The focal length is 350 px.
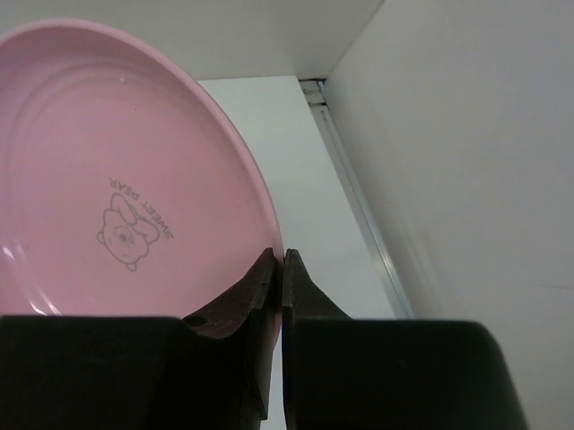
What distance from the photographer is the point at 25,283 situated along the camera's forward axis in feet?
0.683

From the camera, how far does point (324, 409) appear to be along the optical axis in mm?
29

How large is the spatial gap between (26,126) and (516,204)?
502 mm

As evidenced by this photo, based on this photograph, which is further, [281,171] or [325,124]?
[325,124]

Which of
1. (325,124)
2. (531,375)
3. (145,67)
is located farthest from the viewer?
(325,124)

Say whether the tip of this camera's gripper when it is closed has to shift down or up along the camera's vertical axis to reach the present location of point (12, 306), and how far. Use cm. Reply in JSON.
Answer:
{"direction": "down", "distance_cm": 3.6}

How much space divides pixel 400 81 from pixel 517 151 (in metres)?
0.216

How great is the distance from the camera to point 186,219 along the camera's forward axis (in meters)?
0.174

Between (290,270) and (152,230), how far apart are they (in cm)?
10.0

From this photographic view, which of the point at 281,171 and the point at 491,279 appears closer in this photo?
the point at 491,279

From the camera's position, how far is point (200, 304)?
0.177 m

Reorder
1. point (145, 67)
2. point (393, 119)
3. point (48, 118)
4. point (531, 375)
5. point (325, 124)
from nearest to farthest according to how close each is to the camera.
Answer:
point (145, 67) < point (48, 118) < point (531, 375) < point (393, 119) < point (325, 124)

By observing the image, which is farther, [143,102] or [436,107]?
[436,107]

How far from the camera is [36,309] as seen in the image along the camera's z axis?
0.686 ft

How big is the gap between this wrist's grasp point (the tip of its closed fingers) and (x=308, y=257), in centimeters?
41.1

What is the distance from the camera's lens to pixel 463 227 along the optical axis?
520 mm

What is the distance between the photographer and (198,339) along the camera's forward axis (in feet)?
0.133

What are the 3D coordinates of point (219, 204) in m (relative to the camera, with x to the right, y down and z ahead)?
(-0.036, -0.004, 0.167)

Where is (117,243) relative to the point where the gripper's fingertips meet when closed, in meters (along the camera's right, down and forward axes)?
(-0.091, -0.002, 0.042)

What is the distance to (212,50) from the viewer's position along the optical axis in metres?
0.536

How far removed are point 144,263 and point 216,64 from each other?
46.9 centimetres

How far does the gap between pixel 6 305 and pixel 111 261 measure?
71 millimetres

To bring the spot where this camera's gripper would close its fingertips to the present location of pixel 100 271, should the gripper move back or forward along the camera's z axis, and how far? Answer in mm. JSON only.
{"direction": "forward", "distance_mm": 50}

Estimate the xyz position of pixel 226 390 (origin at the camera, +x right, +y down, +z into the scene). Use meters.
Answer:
(-0.011, 0.028, 0.055)

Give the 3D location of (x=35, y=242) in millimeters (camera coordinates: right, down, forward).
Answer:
(-152, 17, 204)

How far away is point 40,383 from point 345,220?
0.588 meters

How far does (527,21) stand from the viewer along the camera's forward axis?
0.395 metres
